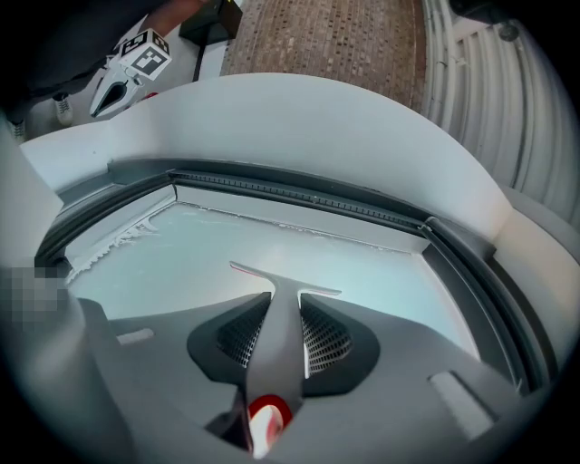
The z-distance from the camera to pixel (337, 264) is 10 in.
The real-world distance between pixel (250, 151) and pixel (337, 264) is approximately 14 in.
Measured from the camera, pixel (217, 285) is 7 in away.
Pixel (250, 151) has a depth from the camera of 14 in.
